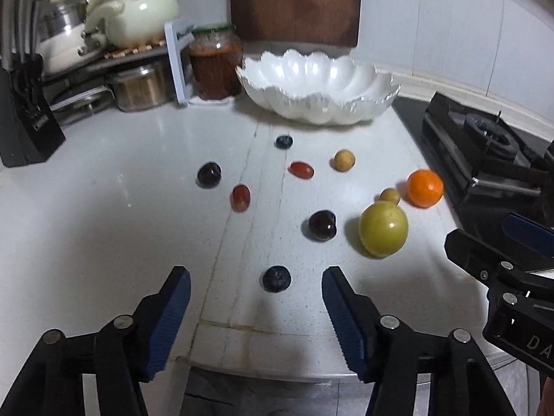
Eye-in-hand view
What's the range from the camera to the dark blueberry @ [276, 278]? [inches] 7.8 in
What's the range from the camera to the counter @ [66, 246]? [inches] 9.4 in
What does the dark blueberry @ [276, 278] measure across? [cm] 2.4 cm
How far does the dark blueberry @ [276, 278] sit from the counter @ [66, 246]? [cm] 23.5 cm
